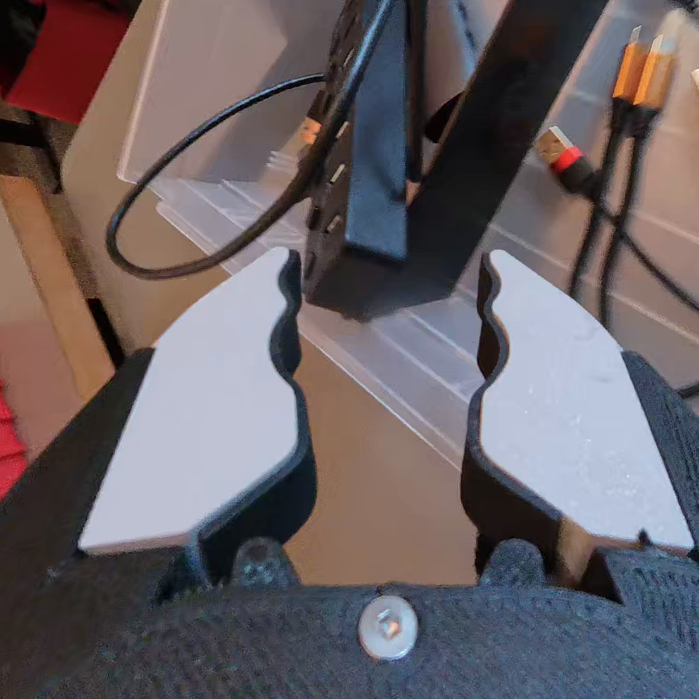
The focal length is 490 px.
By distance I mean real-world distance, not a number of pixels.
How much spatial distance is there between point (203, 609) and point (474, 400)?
0.047 metres

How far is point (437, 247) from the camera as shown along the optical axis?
0.202 meters

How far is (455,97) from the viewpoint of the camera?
0.170 m

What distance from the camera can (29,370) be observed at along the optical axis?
1.432ft

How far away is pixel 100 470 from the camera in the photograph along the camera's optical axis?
7.6 cm

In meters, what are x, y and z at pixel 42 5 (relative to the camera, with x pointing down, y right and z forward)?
(-1.022, -0.893, 1.412)

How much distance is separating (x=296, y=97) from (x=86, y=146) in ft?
0.884

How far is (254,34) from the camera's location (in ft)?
0.762

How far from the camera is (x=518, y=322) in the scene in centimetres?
9.6

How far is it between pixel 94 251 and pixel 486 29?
0.386 metres

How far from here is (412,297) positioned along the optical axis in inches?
8.35

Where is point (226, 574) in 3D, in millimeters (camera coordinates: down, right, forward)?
(29, -16, 73)

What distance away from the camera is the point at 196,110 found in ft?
0.799

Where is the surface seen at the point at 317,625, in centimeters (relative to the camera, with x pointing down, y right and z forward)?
(2.7, -0.3, 5.4)

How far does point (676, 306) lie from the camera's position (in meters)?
0.189
